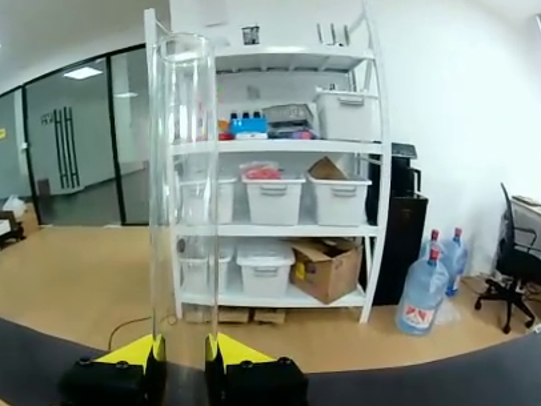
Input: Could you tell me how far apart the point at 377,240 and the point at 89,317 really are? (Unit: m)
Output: 1.77
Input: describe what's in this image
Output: A gripper with yellow-and-black fingers is around a tall clear tube, with a white shelf of bins and boxes, big water bottles, an office chair and a glass wall behind it.
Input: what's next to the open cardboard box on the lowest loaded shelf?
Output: A white lidded plastic bin is next to it, on the left.
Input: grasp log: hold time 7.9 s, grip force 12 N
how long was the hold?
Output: 7.9 s
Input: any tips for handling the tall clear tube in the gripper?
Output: Grip it gently and keep it upright, since it could crack or slip if squeezed or tilted.
